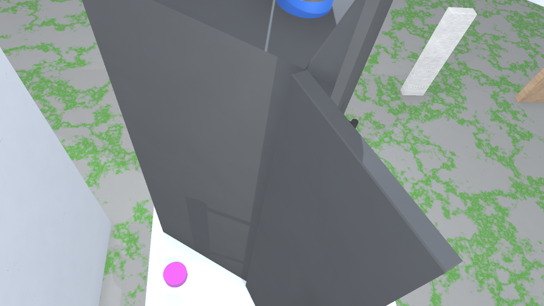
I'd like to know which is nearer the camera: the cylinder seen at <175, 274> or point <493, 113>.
cylinder seen at <175, 274>

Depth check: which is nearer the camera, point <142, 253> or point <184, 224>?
point <184, 224>

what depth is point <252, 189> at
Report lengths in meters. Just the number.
0.439

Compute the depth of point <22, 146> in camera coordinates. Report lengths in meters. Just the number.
0.854

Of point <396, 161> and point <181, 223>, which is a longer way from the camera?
point <396, 161>

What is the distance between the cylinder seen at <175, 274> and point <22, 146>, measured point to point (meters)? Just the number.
0.494

